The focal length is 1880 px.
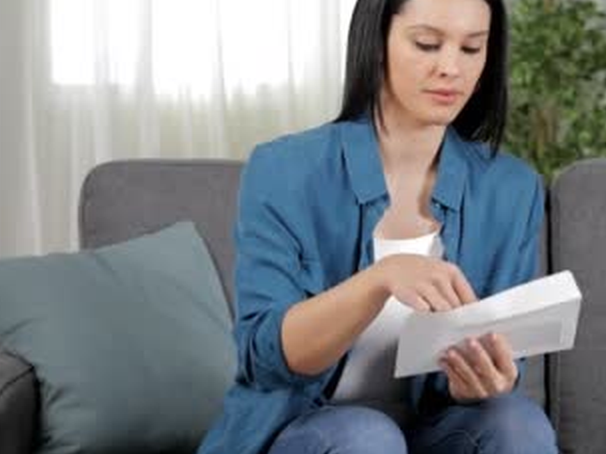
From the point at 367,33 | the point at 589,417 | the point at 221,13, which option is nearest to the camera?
the point at 367,33

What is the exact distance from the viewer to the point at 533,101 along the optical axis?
6.42m

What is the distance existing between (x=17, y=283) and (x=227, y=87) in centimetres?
344

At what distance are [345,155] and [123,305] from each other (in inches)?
25.1

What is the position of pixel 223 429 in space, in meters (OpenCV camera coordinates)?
(-0.10, 0.25, 2.34)

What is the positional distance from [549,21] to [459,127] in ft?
12.9

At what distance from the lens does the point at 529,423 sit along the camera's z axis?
215cm

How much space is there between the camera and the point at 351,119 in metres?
2.44

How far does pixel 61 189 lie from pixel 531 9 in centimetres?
168

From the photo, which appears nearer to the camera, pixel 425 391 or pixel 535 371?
pixel 425 391

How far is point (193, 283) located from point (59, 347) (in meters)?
0.25

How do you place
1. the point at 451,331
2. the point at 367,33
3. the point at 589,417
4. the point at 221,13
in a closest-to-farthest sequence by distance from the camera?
the point at 451,331, the point at 367,33, the point at 589,417, the point at 221,13

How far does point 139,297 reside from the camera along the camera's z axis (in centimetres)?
292

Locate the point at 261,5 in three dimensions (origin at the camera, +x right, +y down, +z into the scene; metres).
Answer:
(-0.14, -0.74, 6.31)

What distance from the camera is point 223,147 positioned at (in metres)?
6.26

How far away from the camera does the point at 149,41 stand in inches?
244

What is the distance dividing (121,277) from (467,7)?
2.78 ft

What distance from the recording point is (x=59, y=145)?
6.15 m

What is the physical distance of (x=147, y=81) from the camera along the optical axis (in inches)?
244

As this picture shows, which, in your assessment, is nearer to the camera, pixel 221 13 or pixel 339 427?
pixel 339 427

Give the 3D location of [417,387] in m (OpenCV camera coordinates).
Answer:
(0.14, 0.20, 2.33)

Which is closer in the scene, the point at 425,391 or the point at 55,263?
the point at 425,391

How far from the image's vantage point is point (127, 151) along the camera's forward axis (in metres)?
6.19
